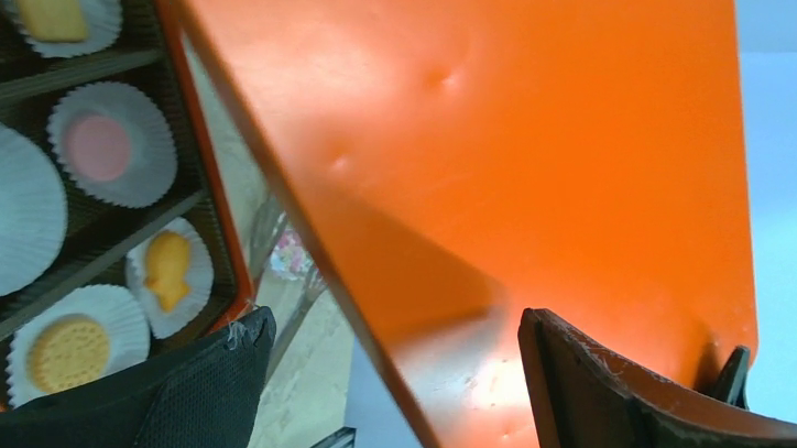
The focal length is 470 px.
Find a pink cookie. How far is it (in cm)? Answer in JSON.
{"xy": [99, 148], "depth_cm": 31.1}
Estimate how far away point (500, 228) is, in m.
0.150
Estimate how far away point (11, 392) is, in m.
0.266
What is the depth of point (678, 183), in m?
0.203
